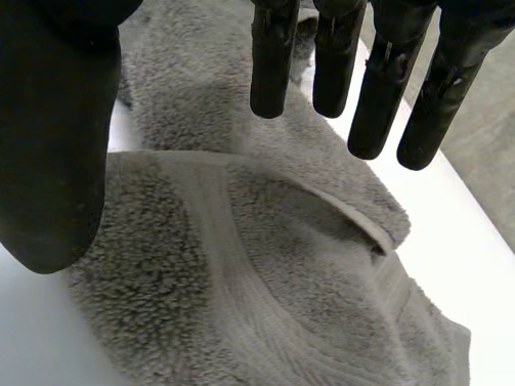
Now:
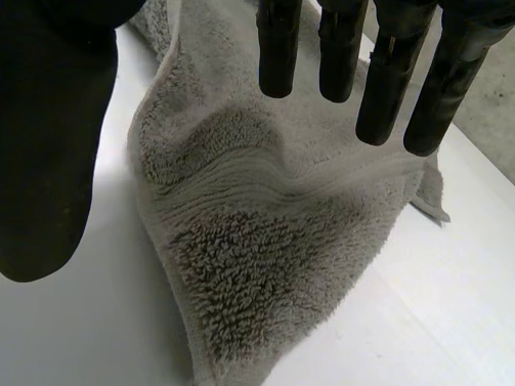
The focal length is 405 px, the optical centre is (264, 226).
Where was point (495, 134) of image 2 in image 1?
out of view
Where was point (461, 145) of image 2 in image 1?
out of view
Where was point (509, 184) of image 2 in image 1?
out of view
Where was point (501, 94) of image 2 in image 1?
out of view
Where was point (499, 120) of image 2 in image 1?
out of view
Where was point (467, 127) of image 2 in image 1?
out of view
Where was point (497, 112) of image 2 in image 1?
out of view
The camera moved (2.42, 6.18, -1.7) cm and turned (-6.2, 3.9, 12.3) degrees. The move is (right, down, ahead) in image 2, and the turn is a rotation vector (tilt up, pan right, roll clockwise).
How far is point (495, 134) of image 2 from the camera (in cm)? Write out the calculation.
Same point in image 1: out of view, so can't triangulate
Depth ≈ 65.5 cm
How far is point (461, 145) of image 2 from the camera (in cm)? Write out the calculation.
Same point in image 1: out of view, so can't triangulate
Depth ≈ 62.3 cm
